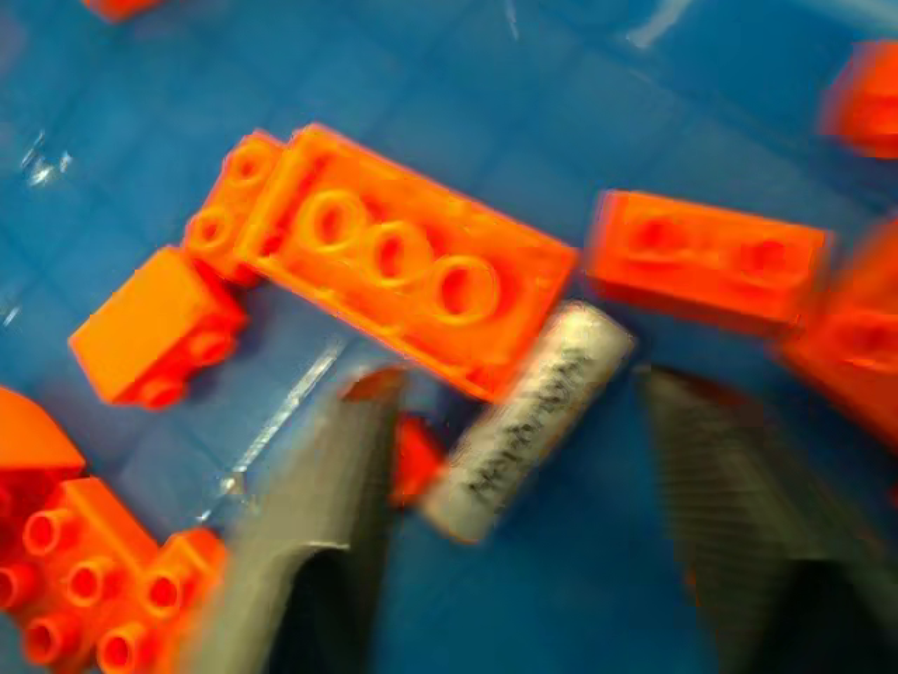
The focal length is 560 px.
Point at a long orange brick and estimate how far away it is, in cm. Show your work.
Location: (400, 273)
Opposite edges: (365, 330), (441, 186)
Size in the image = sqrt((441 - 365)^2 + (330 - 186)^2) = 163 px
True size: about 3.3 cm
Depth = focal length * true size / size in the image = 560 * 3.3 / 163 = 11.3 cm
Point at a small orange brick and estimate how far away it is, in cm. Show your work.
Location: (139, 330)
Opposite edges: (97, 393), (221, 278)
Size in the image = sqrt((221 - 97)^2 + (393 - 278)^2) = 169 px
True size: about 3.9 cm
Depth = focal length * true size / size in the image = 560 * 3.9 / 169 = 12.9 cm
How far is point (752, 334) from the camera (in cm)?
10.4
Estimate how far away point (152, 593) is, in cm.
11.9
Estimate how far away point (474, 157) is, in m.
0.13
